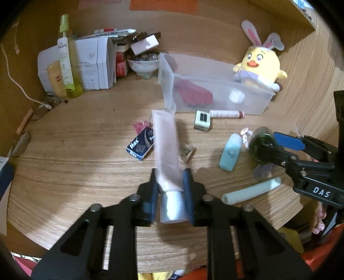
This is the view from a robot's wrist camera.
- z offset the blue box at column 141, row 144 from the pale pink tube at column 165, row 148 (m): 0.042
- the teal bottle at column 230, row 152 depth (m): 0.175
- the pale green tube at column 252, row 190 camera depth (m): 0.136
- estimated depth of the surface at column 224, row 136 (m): 0.216
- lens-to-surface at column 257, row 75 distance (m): 0.300
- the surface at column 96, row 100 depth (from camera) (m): 0.249
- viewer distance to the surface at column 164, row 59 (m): 0.236
